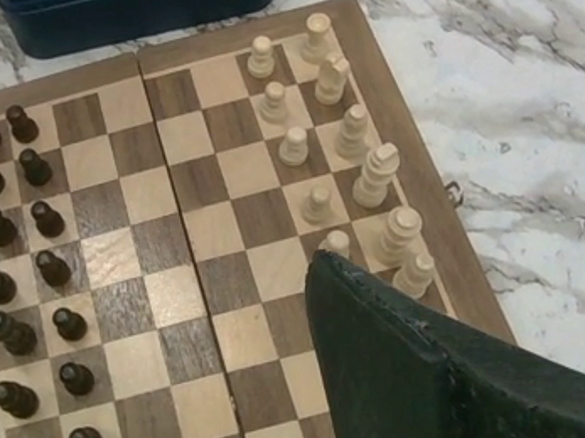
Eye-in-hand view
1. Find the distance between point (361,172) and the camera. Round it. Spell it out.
Forty-three centimetres
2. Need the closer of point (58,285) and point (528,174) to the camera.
Point (58,285)
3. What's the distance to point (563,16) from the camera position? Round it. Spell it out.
Fifty-one centimetres
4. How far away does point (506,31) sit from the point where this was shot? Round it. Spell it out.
Fifty centimetres
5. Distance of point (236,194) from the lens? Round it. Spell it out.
Forty-two centimetres
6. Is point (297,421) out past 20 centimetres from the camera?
Yes
